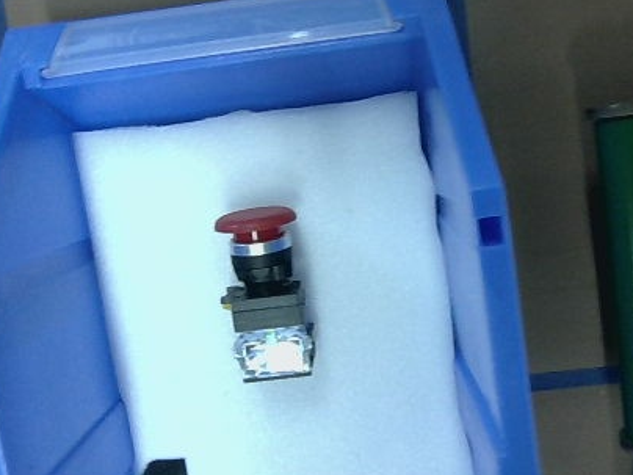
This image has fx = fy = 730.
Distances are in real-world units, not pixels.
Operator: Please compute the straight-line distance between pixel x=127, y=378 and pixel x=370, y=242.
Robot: ~0.142 metres
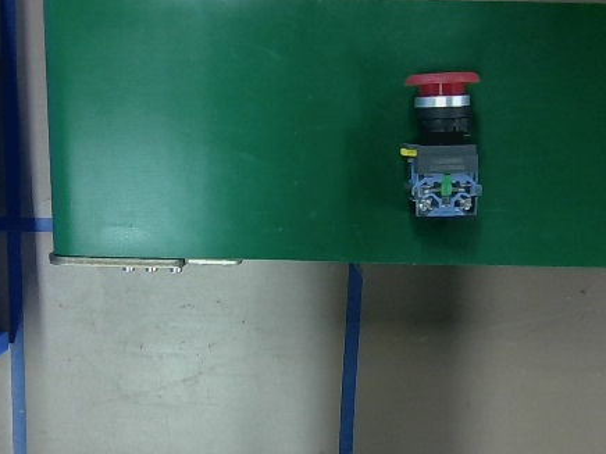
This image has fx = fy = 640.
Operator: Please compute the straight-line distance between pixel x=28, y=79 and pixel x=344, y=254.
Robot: ~0.246 metres
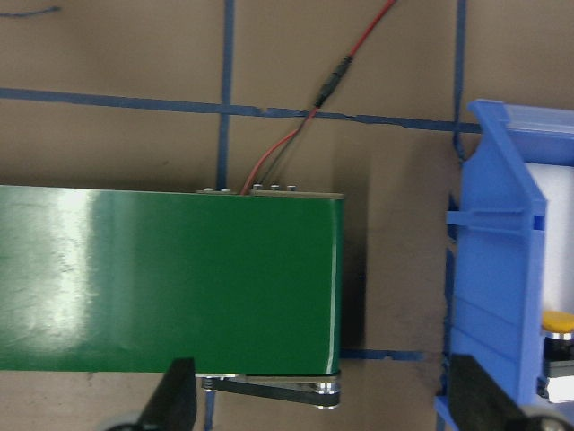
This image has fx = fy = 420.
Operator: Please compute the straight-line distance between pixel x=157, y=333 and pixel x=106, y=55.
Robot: ~0.271 metres
